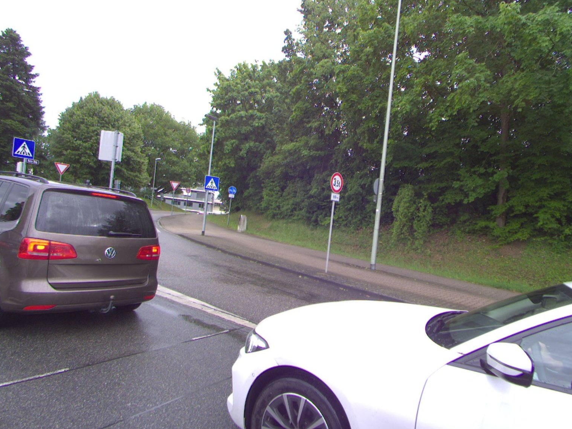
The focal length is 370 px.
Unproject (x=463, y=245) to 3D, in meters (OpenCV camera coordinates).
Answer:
(7.86, 1.33, 15.92)

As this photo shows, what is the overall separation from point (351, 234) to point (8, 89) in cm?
5148

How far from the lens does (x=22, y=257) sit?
21.5 ft

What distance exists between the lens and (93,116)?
5572cm

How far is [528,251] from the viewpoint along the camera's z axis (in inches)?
563

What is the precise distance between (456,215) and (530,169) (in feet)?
11.7

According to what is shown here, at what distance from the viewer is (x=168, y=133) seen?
72907 mm

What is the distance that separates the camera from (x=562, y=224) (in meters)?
15.0

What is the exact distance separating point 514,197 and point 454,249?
3.23 metres

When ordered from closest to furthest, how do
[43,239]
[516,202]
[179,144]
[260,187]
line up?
[43,239], [516,202], [260,187], [179,144]

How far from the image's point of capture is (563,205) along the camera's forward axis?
44.7 feet

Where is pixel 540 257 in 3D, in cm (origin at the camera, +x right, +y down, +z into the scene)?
(996, 160, 1383)

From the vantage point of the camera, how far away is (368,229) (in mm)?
20122

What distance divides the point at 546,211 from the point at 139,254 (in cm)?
1515

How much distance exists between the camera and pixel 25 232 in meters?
3.96

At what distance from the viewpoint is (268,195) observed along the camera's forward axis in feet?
93.6

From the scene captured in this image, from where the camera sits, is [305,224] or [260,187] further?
[260,187]

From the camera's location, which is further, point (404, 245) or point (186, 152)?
point (186, 152)

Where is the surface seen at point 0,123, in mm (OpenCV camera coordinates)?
(-36876, -11236, 51375)

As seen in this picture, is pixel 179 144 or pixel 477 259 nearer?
pixel 477 259

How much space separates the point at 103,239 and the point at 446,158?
14190 mm

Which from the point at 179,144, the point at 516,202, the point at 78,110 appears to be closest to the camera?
the point at 516,202

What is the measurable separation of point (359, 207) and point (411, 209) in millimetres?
4084
